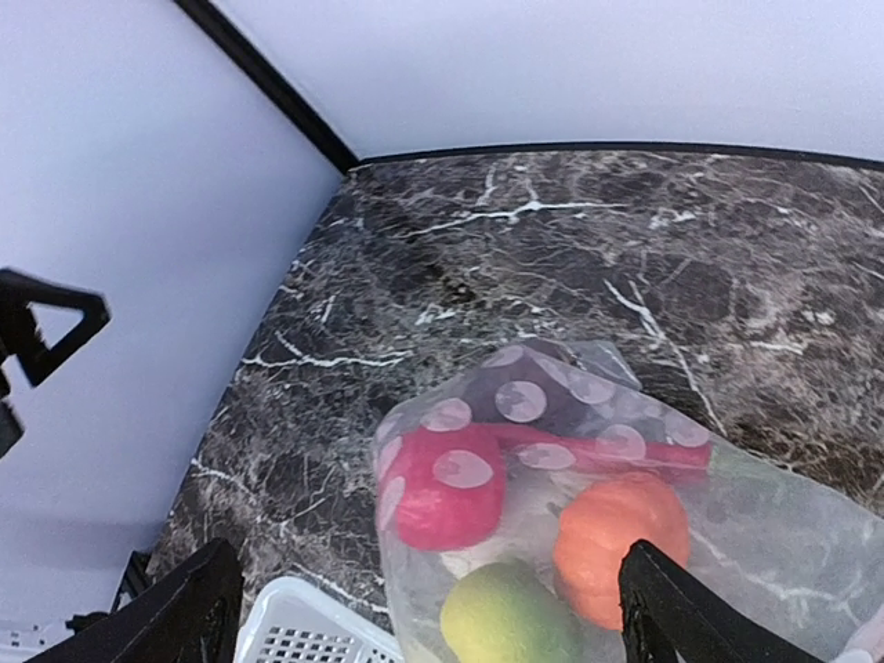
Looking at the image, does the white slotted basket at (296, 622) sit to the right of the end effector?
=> No.
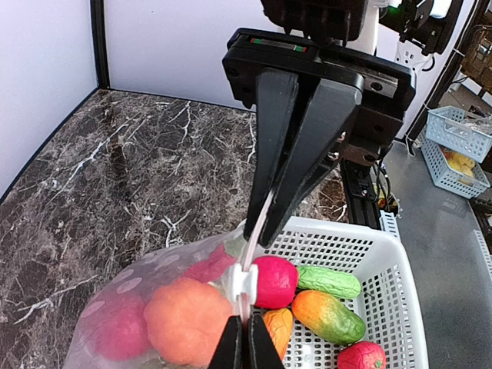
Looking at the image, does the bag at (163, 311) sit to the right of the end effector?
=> No.
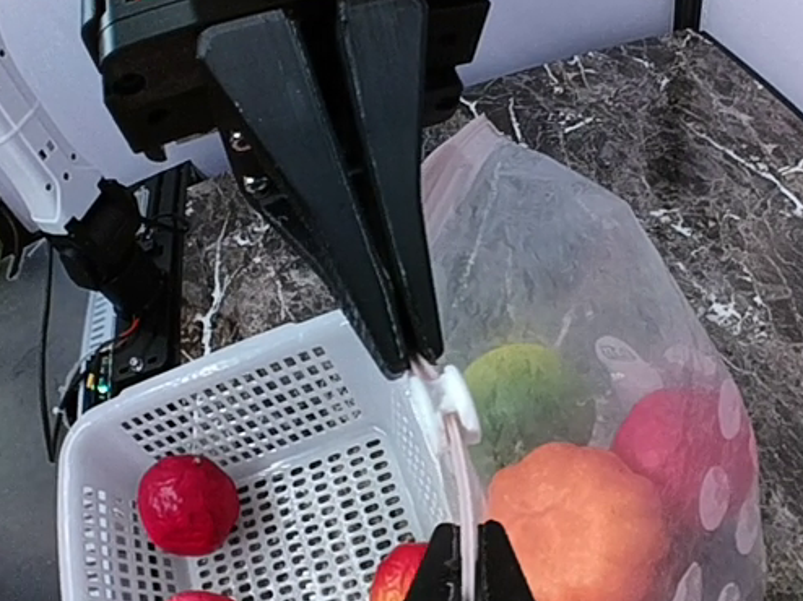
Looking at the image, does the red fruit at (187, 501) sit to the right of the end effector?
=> No.
